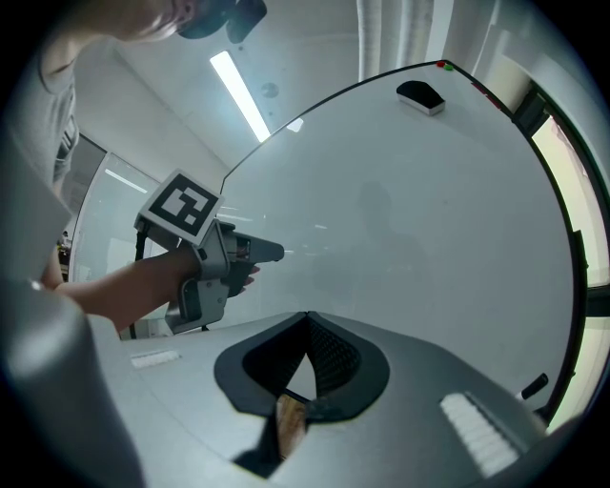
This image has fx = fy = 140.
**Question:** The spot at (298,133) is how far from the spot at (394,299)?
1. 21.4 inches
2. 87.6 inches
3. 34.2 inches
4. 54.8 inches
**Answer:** 1.

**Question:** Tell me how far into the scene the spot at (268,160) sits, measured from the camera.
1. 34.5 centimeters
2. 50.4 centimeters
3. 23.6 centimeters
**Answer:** 2.

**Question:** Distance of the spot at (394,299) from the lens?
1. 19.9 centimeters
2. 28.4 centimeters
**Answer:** 1.

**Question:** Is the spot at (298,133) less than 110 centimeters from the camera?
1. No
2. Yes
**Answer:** 2.

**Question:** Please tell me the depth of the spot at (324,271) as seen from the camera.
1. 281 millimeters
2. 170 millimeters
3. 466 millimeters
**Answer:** 1.

